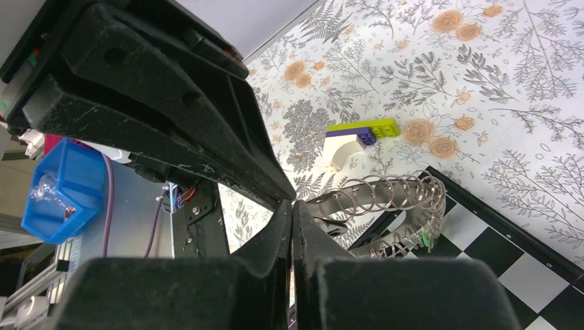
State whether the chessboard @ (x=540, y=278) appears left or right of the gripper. right
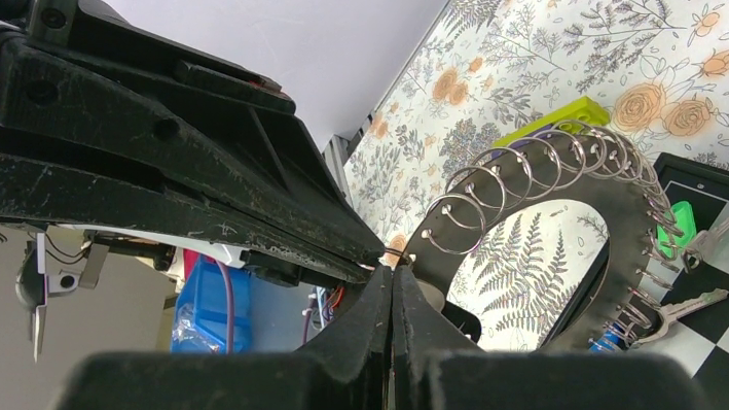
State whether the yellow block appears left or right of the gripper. right
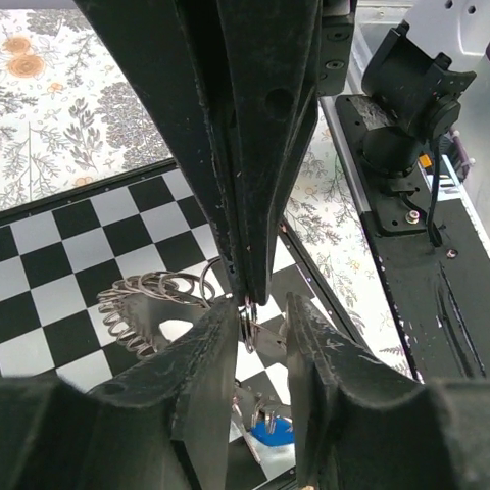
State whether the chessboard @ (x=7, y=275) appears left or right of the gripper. left
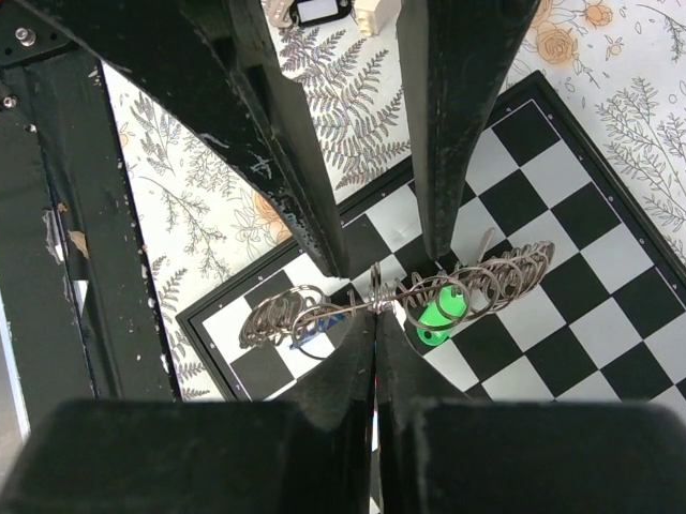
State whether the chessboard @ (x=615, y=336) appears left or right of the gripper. right
